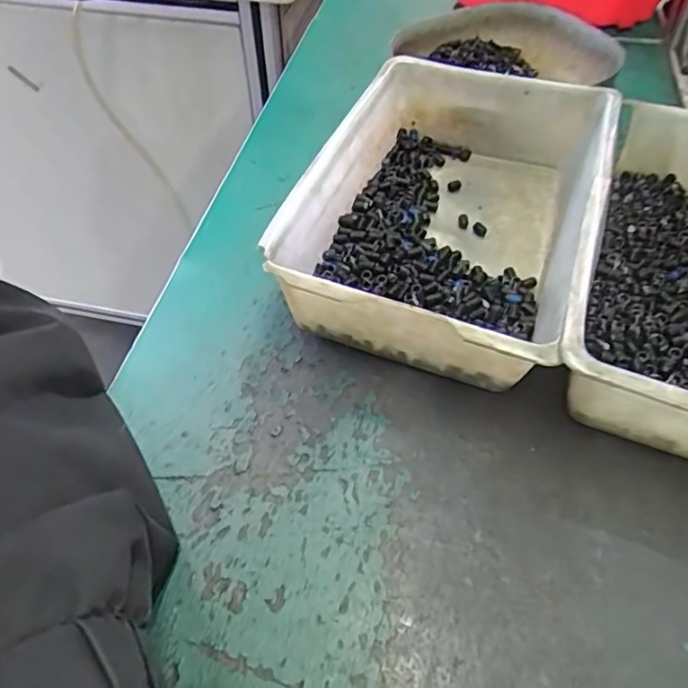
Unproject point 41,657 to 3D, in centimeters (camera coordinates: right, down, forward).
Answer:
(-7.2, 7.4, 13.5)

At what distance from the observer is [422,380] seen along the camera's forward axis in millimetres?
274

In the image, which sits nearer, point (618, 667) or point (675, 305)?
point (618, 667)

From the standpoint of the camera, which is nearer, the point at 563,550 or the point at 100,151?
the point at 563,550

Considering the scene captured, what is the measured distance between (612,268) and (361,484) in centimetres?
16.5

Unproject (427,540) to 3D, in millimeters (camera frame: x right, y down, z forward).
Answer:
(33, 78, 226)

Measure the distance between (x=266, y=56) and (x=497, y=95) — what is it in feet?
1.288

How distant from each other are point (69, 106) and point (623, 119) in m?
0.683

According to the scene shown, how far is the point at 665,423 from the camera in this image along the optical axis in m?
0.221

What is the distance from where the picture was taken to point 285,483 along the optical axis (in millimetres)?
243

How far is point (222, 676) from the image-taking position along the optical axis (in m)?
0.200

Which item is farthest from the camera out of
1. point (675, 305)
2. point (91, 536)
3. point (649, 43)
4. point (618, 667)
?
point (649, 43)

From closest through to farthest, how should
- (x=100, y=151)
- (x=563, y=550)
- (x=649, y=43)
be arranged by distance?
(x=563, y=550), (x=649, y=43), (x=100, y=151)

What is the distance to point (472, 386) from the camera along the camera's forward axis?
0.267 metres

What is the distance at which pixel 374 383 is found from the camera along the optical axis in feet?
0.893

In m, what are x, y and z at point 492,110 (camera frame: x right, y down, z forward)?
(0.091, -0.142, 0.347)

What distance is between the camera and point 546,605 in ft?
0.687

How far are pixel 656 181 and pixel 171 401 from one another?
29.3cm

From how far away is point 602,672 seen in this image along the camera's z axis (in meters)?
0.196

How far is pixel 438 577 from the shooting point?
8.55 inches

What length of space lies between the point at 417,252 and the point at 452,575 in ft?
0.530

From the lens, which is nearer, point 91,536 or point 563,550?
point 91,536

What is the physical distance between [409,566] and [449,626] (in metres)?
0.025
